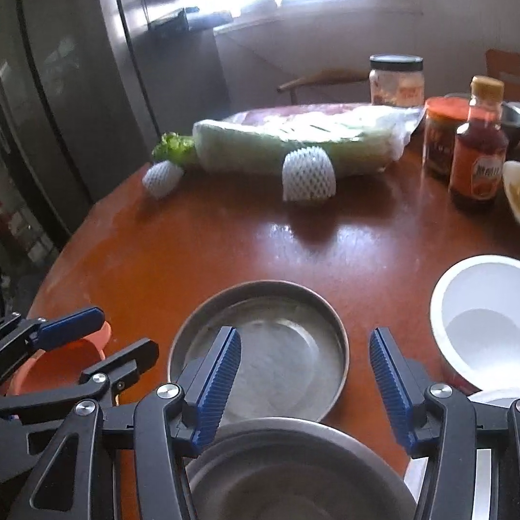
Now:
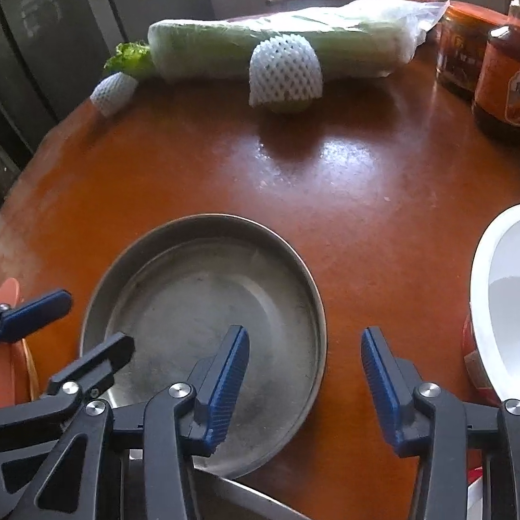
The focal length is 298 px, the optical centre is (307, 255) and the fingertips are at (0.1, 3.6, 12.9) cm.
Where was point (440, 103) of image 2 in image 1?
[425, 188]
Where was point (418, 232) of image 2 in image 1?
[407, 286]
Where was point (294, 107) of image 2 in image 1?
[316, 203]
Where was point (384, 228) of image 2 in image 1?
[383, 286]
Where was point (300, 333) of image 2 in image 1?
[331, 354]
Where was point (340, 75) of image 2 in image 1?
[348, 173]
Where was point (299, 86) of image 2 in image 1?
[320, 188]
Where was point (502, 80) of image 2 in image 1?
[467, 166]
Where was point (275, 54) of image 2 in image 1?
[302, 163]
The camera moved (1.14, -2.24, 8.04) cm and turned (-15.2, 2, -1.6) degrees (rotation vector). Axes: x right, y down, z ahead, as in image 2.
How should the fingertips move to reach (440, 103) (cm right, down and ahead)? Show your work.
In image 1: (425, 188)
Lens distortion: too large to triangulate
Estimated depth ~ 23.7 cm
Right of the camera ~ 12.7 cm
Down from the camera ~ -14.6 cm
From the fingertips = (right, down, depth) - fingertips = (12.7, -14.6, 23.7) - (0.1, 3.6, 12.9) = (12.6, -18.2, 10.8) cm
Between the fingers? no
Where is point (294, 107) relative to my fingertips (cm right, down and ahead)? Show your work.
In image 1: (316, 203)
Lens distortion: too large to triangulate
Estimated depth ~ 21.8 cm
Right of the camera ~ -1.1 cm
Down from the camera ~ -11.9 cm
From the fingertips = (right, down, depth) - fingertips = (-1.1, -11.9, 21.8) - (0.1, 3.6, 12.9) = (-1.2, -15.5, 8.9) cm
Between the fingers? no
